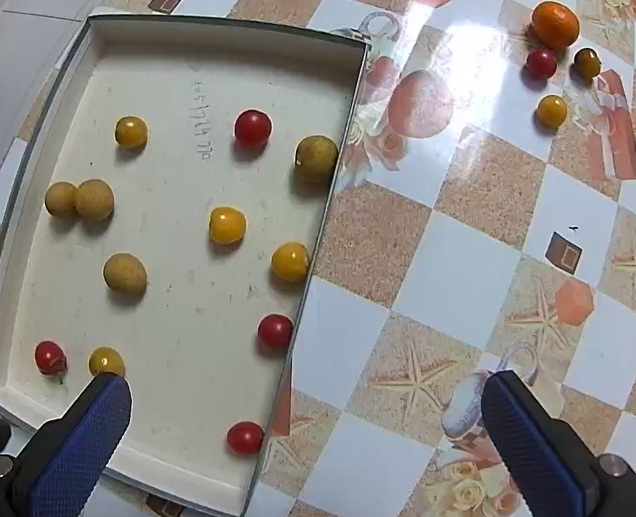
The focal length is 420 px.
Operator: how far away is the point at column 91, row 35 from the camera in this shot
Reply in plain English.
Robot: The point at column 91, row 35 sits about 0.250 m away.
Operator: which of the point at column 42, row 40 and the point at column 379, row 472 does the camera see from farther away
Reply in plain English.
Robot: The more distant is the point at column 42, row 40.
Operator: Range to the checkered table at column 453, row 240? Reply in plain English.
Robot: Roughly 0.245 m.
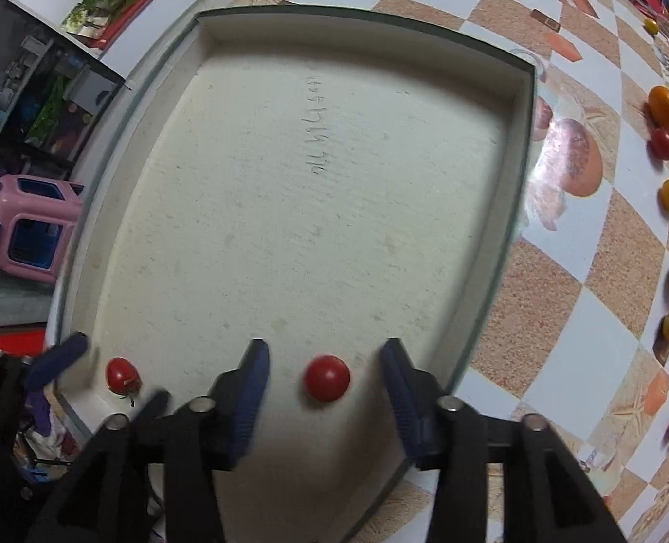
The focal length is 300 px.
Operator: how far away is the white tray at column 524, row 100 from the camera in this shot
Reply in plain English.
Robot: The white tray at column 524, row 100 sits about 0.105 m away.
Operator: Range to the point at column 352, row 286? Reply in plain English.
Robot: Roughly 0.131 m.
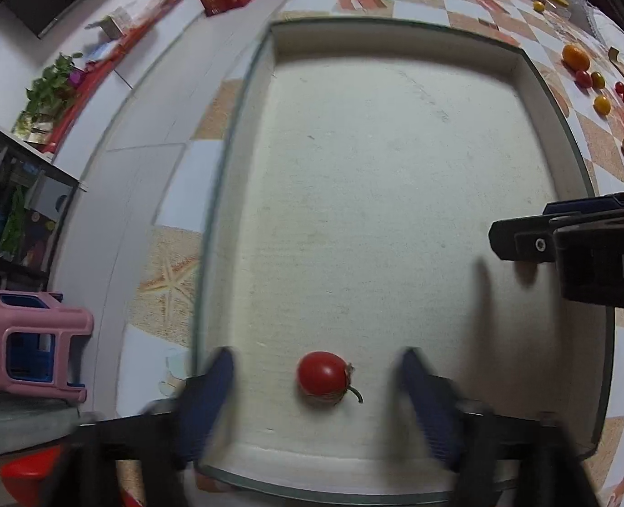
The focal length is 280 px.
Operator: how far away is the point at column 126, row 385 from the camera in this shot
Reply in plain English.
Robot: The point at column 126, row 385 sits about 0.136 m away.
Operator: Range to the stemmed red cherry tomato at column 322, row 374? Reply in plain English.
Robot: Roughly 0.108 m.
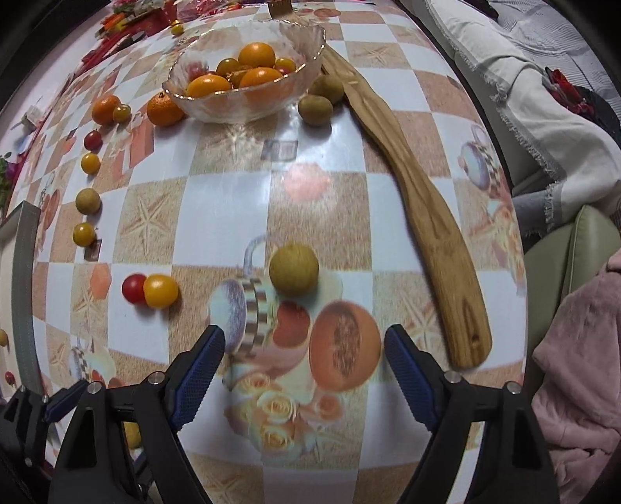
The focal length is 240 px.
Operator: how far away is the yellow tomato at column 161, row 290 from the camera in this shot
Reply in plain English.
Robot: The yellow tomato at column 161, row 290 sits about 0.118 m away.
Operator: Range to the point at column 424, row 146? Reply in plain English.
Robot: Roughly 0.151 m.
